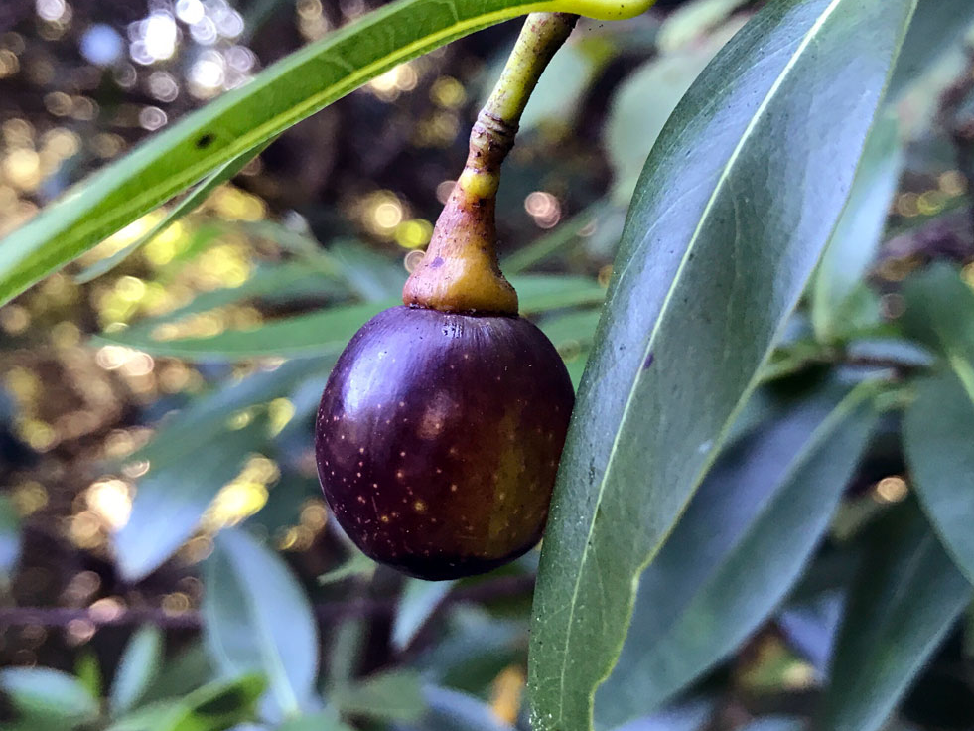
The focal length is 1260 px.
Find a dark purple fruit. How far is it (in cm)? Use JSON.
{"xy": [444, 439], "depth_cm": 10.2}
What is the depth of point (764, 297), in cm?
9.2
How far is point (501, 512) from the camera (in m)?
0.10
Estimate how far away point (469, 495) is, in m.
0.10
